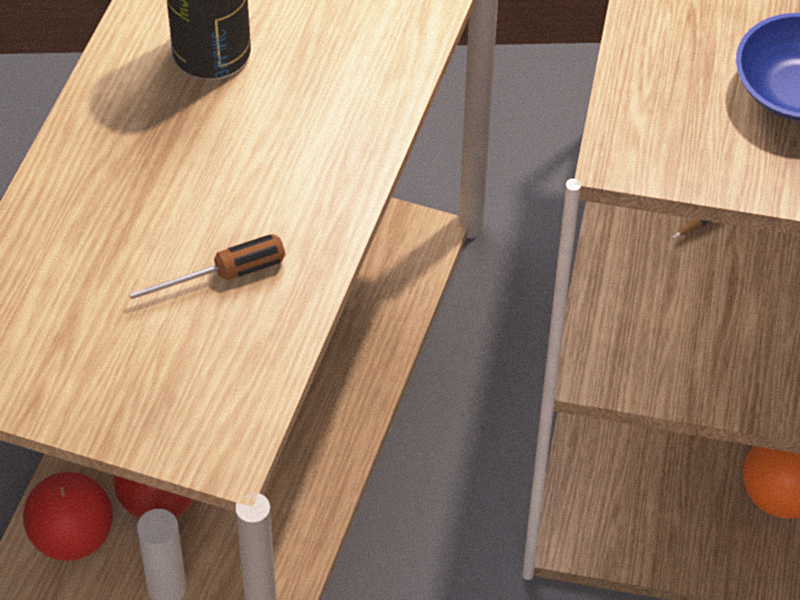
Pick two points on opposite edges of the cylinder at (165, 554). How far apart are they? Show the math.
True size ≈ 2.7 cm
Endpoints: (142, 557), (181, 552)
Apparent size = √((181 − 142)² + (557 − 552)²) = 39 px
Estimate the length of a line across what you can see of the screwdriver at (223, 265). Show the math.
True size ≈ 10.0 cm
Endpoints: (129, 296), (282, 246)
Apparent size = √((282 − 129)² + (296 − 246)²) = 161 px
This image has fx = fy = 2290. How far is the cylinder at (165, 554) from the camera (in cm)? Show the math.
Distance from the camera = focal length × true size ÷ apparent size = 2290 × 2.7 ÷ 39 = 158.5 cm
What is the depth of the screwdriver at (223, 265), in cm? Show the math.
Distance from the camera = focal length × true size ÷ apparent size = 2290 × 10.0 ÷ 161 = 142.2 cm
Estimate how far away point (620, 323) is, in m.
1.498
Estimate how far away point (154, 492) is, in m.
1.625
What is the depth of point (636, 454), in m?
1.702
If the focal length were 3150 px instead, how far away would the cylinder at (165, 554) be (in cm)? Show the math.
Distance from the camera = focal length × true size ÷ apparent size = 3150 × 2.7 ÷ 39 = 218.1 cm
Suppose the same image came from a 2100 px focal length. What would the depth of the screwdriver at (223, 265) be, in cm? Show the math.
Distance from the camera = focal length × true size ÷ apparent size = 2100 × 10.0 ÷ 161 = 130.4 cm
